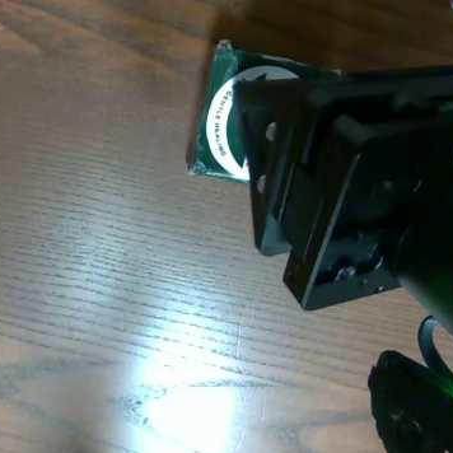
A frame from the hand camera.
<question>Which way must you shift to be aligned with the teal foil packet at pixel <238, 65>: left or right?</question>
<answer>right</answer>
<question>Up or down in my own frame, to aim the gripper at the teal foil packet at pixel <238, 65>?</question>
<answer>up</answer>
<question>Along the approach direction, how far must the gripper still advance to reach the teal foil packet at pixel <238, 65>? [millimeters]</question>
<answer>about 137 mm</answer>
